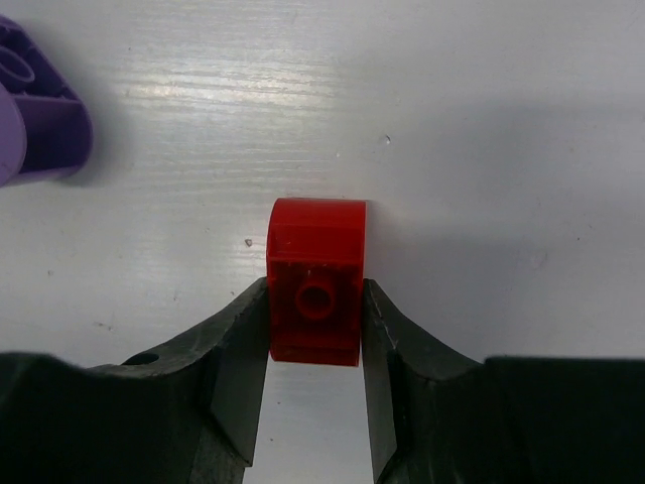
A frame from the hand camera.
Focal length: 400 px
Relative to the camera, the surface at (465, 183) sits at a depth of 13.9 centimetres.
In the depth comparison of the surface at (223, 400) and the surface at (439, 231), the closer one is the surface at (223, 400).
The depth at the surface at (333, 124) is 13.7 centimetres.
The estimated depth of the surface at (26, 33) from the camera is 13.5 centimetres.
From the viewpoint of this photo, the surface at (41, 350) is 17.3 centimetres away.
The z-distance from the camera to the surface at (149, 96) is 13.9 centimetres.
The estimated distance from the surface at (465, 183) to the surface at (333, 124) is 5.0 centimetres.
